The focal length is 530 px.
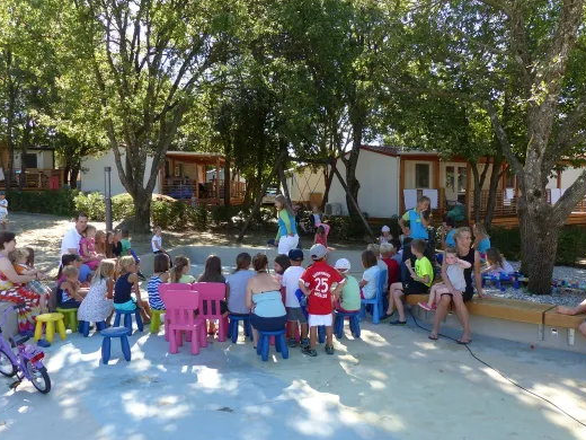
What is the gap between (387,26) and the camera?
34.1ft

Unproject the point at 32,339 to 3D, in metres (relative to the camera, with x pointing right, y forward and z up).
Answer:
(-3.22, 6.48, -1.47)

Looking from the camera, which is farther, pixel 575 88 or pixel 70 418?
pixel 575 88

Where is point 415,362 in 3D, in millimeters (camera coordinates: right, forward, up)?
(1329, 5741, -1550)

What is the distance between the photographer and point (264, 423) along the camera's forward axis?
4.16m

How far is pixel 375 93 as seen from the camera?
11.8 meters

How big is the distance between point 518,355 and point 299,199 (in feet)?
73.8

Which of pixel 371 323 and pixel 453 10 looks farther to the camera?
pixel 453 10

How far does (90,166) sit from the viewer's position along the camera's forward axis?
33.8 m

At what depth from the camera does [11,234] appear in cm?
652

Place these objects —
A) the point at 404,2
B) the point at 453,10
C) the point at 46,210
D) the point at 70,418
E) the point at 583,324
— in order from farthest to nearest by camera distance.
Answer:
1. the point at 46,210
2. the point at 453,10
3. the point at 404,2
4. the point at 583,324
5. the point at 70,418

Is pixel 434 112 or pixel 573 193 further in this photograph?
pixel 434 112

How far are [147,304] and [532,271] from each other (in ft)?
19.3

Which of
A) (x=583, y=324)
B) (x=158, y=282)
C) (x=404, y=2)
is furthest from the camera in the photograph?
(x=404, y=2)

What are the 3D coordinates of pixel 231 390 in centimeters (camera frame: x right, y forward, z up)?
(-57, 485, -157)

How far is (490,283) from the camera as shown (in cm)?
894

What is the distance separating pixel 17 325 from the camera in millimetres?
6644

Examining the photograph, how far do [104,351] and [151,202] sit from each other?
1358cm

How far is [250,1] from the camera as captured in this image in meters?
15.6

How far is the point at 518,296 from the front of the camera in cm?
809

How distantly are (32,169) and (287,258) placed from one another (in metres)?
27.9

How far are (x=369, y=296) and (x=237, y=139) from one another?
12.8 meters

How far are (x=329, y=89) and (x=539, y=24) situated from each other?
582cm
